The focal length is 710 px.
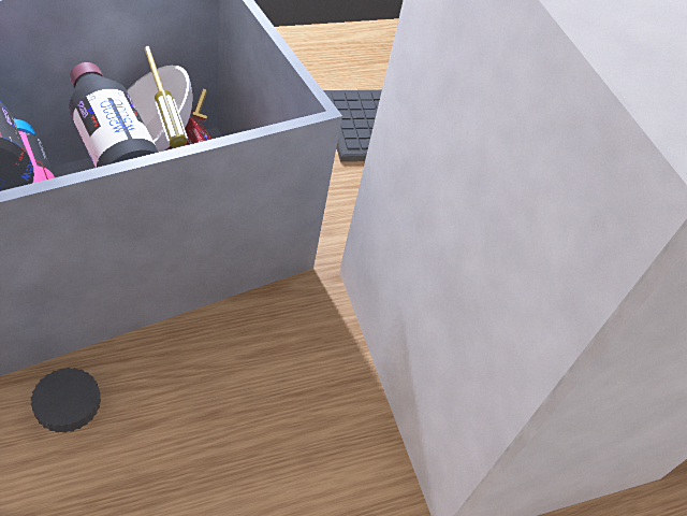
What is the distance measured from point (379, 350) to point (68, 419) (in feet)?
0.97

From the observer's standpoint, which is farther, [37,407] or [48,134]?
[48,134]

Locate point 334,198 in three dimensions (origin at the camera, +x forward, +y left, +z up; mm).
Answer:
(869, 11, 73)

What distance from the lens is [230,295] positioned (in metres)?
0.75

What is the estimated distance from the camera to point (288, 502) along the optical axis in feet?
2.06

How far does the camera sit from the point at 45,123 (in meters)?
0.78

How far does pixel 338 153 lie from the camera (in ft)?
3.00

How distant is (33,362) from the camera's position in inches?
26.42

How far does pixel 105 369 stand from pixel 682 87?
0.55 m

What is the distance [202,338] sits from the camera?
0.72m

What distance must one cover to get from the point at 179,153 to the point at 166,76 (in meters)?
0.23

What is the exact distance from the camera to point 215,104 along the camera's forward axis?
883 millimetres

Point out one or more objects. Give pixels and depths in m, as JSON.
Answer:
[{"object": "bottle", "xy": [106, 117], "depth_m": 0.652}, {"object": "screwdriver", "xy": [167, 110], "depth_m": 0.681}, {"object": "cap", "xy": [66, 400], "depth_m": 0.641}]

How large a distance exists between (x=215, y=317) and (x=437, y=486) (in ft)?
0.92

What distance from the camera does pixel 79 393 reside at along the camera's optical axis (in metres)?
0.65

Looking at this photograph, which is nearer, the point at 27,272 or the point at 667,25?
the point at 667,25

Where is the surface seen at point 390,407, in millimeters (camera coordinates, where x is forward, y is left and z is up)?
(701, -46, -148)

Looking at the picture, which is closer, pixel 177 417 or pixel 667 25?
pixel 667 25
